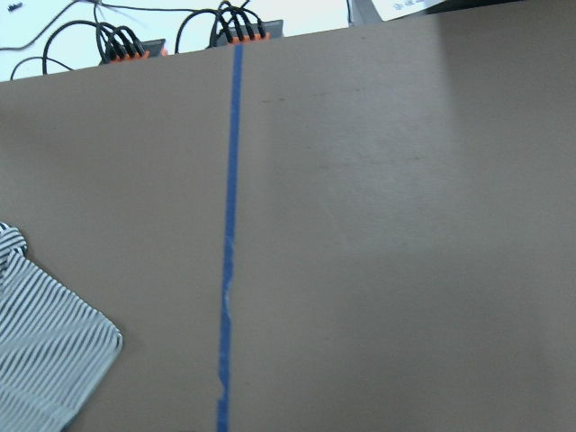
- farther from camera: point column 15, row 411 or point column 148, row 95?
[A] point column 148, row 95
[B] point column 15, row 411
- A
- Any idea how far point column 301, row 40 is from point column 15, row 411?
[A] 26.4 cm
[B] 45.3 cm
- B
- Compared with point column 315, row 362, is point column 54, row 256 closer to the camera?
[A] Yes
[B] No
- B
